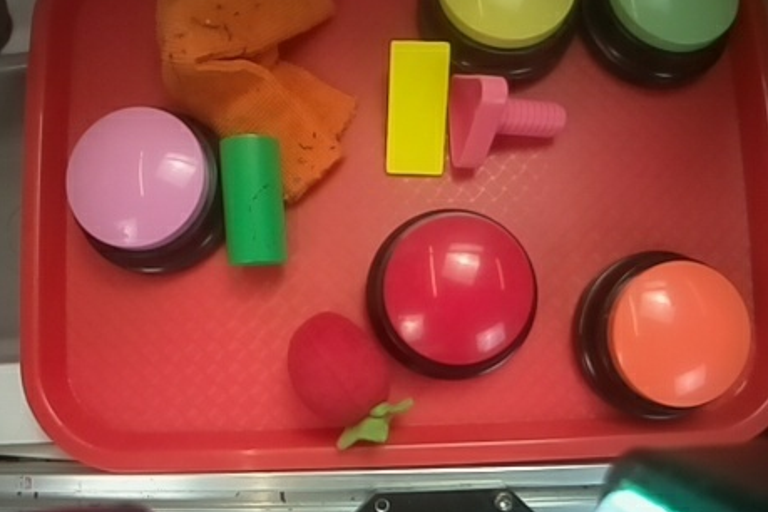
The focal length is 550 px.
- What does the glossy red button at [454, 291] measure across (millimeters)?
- Probably around 82 millimeters.
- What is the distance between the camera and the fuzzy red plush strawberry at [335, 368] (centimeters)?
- 24.7 centimeters.
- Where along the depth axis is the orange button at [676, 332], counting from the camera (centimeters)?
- Its depth is about 26.2 centimeters.
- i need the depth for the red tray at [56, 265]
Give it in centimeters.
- Approximately 28.1 centimeters.
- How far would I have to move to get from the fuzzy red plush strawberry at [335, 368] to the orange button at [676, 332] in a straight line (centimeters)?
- Somewhere around 16.4 centimeters.
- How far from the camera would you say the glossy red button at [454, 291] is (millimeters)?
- 258 millimeters, roughly.
